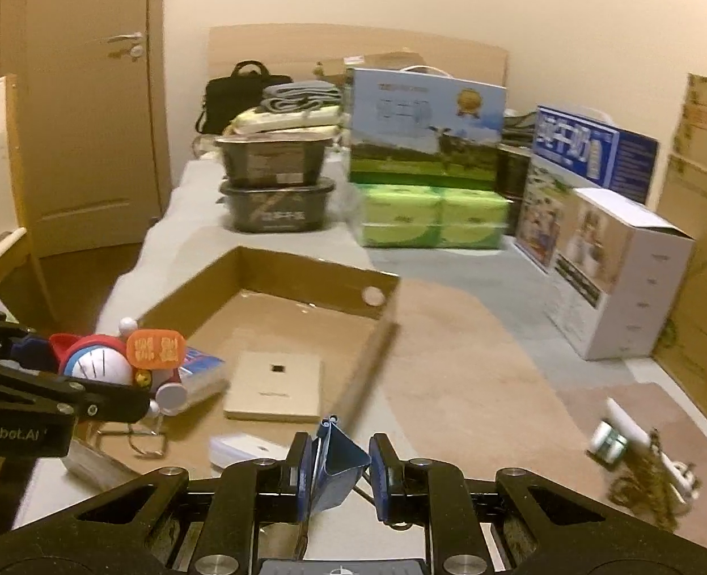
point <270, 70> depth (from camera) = 156.3 cm
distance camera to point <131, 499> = 7.1 cm
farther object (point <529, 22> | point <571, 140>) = Point <529, 22>
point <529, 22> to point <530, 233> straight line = 160.0 cm
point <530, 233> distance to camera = 72.4 cm
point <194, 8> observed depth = 142.4 cm
